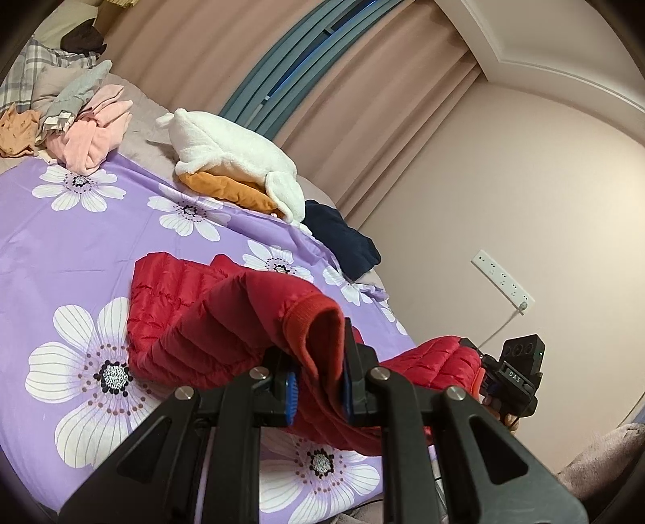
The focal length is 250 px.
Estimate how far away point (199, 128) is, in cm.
54.0
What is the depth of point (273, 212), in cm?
74.5
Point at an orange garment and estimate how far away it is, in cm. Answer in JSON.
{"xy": [231, 191], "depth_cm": 64.4}
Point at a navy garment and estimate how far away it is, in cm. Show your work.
Pixel: (338, 242)
Opposite edges: (311, 199), (369, 272)
Size in the image = sqrt((369 - 311)^2 + (272 - 199)^2) = 93 px
True size: about 34.0 cm
Depth = focal length * true size / size in the image = 250 * 34.0 / 93 = 91.4 cm
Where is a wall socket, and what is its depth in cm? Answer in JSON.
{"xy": [504, 278], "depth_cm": 101.2}
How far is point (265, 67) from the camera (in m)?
1.015
